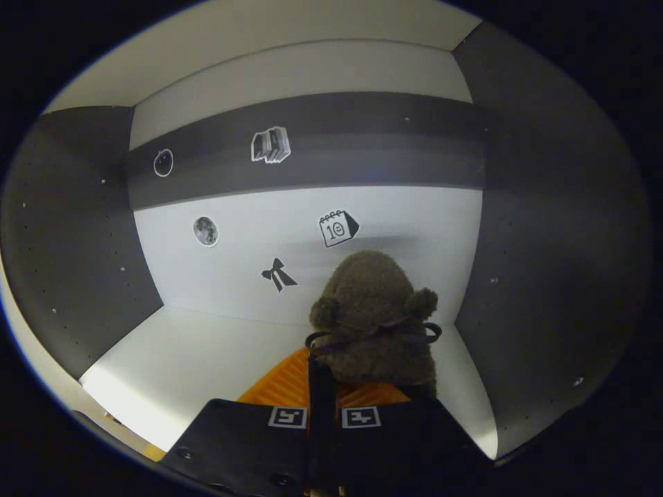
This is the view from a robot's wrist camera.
<question>Which sits in front relative to the camera, the spot at pixel (335, 240) or the spot at pixel (394, 392)?</question>
<answer>the spot at pixel (394, 392)</answer>
<question>Please tell me the depth of the spot at pixel (462, 191) as seen from the camera. (Unit: cm) A rough figure will do.</question>
<answer>20 centimeters</answer>
<question>Quick one: depth of the spot at pixel (313, 300)? (Unit: cm) A rough figure will do.</question>
<answer>27 centimeters</answer>
<question>distance camera the spot at pixel (329, 166)
(Unit: cm) A rough figure will do.</question>
<answer>21 centimeters</answer>
<question>i need the depth for the spot at pixel (454, 225)
(Unit: cm) A rough figure will do.</question>
<answer>22 centimeters</answer>
<question>Judging from the image, how far is the spot at pixel (394, 392) from the spot at pixel (257, 237)? (Unit: cm) A rough figure will do.</question>
<answer>22 centimeters</answer>
